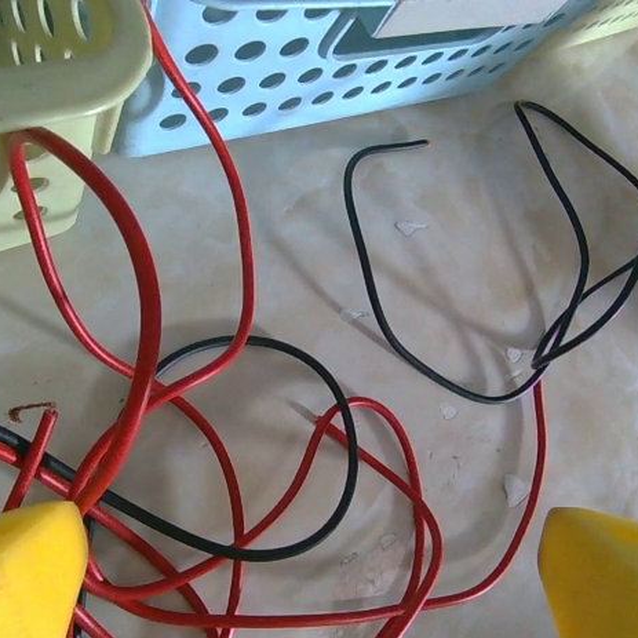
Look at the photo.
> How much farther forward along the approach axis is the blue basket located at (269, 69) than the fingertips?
The blue basket located at (269, 69) lies ahead of the gripper tips, along the gripper axis, by 10.9 cm.
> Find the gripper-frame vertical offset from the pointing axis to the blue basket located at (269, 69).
The TCP, moving up or down in gripper coordinates to center on the blue basket located at (269, 69), needs to go 7.3 cm up.
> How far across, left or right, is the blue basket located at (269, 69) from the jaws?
Measured left/right from the fingertips, the blue basket located at (269, 69) sits 1.3 cm left.
